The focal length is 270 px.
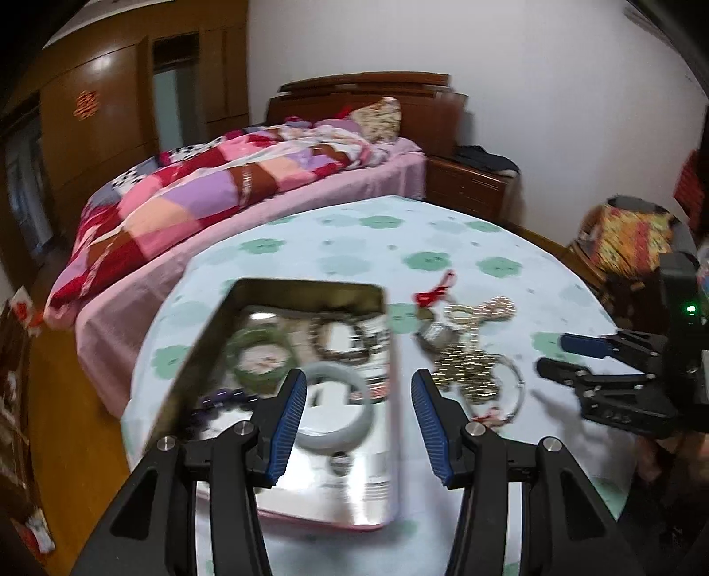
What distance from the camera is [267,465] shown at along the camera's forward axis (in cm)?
6.5

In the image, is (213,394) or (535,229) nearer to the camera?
(213,394)

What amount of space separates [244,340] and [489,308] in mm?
255

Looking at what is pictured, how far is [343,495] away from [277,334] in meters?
0.148

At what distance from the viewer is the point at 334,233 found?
0.402 metres

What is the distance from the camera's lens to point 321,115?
1.876 meters

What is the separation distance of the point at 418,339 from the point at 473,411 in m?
0.084

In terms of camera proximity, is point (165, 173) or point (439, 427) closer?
point (439, 427)

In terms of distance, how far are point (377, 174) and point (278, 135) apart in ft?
2.176

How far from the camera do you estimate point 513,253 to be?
37.0 cm

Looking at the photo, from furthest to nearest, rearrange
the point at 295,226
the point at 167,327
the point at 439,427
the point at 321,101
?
the point at 321,101 → the point at 295,226 → the point at 167,327 → the point at 439,427

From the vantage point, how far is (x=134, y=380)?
225 mm

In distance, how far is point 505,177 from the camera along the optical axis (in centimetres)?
131.4

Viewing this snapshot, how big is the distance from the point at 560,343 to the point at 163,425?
339mm

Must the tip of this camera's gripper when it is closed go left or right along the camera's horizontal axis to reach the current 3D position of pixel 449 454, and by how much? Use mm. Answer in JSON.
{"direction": "right", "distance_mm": 27}

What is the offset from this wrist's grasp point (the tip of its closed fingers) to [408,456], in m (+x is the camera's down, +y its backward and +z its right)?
(0.073, -0.042, 0.037)

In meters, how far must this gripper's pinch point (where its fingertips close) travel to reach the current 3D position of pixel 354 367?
0.099

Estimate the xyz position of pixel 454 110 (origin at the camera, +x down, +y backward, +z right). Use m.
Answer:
(-1.234, -1.327, 0.614)

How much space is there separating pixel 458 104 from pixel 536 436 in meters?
1.850

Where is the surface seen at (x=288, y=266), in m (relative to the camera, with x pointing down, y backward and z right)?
(-0.050, -0.341, -0.088)

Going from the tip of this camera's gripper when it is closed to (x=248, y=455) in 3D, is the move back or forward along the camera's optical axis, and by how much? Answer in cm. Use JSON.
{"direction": "back", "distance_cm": 6.3}

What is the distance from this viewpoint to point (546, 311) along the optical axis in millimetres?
279

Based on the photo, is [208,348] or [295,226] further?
[295,226]

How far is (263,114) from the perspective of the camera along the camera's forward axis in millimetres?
2599

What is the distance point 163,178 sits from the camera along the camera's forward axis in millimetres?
795

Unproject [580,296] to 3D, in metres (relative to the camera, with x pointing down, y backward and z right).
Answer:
(-0.013, -0.293, 0.317)

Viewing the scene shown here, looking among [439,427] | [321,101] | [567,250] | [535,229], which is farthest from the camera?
[321,101]
